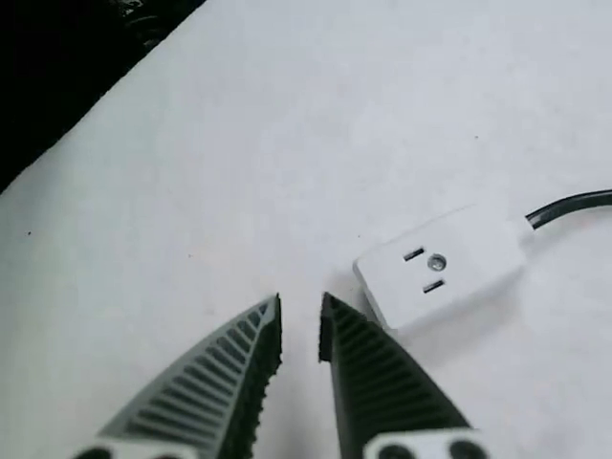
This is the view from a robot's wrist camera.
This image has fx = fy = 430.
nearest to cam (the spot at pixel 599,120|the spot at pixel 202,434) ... The spot at pixel 202,434
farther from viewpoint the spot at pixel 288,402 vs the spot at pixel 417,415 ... The spot at pixel 288,402
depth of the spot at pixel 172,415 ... 87 mm
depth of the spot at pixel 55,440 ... 169 mm
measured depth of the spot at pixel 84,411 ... 170 mm
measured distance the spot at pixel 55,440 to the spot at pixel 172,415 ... 116 mm
